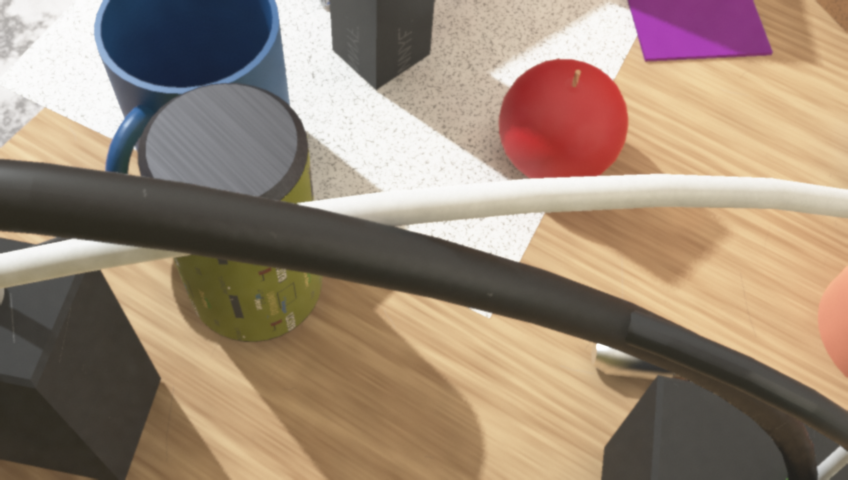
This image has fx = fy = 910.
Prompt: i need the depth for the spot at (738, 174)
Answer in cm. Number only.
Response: 50.7

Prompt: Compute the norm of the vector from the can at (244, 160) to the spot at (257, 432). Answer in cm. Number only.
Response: 14.0

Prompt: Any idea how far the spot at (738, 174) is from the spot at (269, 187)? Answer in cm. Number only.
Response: 28.5

